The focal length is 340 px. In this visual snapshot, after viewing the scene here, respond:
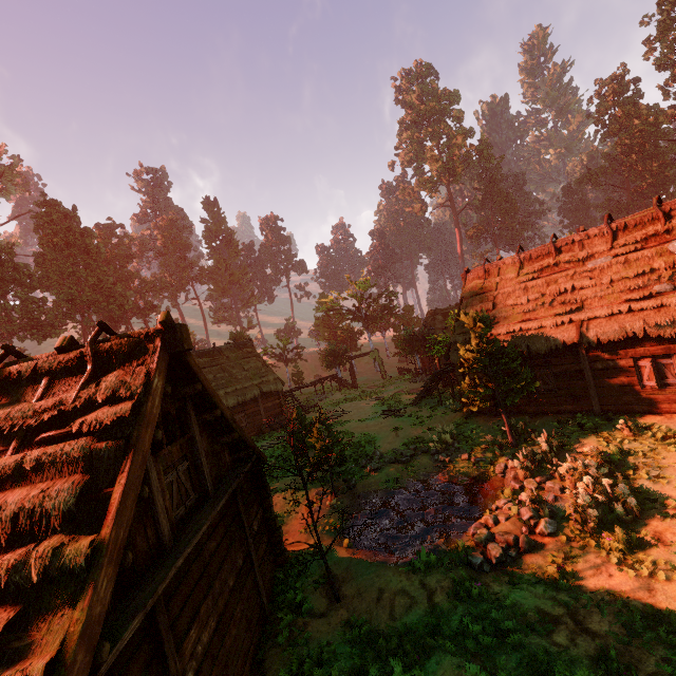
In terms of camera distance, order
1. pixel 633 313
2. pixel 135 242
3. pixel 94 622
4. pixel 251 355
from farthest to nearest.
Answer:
pixel 135 242, pixel 251 355, pixel 633 313, pixel 94 622

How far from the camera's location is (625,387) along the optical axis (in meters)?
13.3

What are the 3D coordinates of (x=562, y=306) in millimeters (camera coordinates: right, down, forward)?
(10049, -1395, 15133)

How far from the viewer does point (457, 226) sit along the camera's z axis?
69562 mm

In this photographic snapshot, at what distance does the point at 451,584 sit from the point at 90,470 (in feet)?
28.3

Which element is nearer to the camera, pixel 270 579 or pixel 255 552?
pixel 255 552

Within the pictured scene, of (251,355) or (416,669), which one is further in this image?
(251,355)

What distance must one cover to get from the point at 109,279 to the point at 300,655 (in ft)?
165

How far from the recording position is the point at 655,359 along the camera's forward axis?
41.5 ft

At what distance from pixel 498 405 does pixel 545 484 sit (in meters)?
4.32

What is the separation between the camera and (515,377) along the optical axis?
14.2 m

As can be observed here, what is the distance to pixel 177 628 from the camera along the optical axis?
5461 mm

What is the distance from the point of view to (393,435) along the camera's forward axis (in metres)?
19.6

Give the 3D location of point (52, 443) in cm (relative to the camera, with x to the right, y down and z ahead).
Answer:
(-469, 172, 554)

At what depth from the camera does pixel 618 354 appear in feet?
43.6

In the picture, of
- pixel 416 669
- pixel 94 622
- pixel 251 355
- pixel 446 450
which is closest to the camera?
pixel 94 622

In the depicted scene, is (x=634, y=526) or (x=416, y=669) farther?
(x=634, y=526)

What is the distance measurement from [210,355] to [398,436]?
701 inches

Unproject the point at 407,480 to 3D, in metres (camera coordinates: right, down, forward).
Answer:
(3.16, 6.50, 15.45)

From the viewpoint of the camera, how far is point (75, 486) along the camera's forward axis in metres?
4.73

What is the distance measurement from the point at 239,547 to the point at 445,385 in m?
21.5

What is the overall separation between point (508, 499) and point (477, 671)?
621 cm

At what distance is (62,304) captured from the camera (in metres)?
44.6
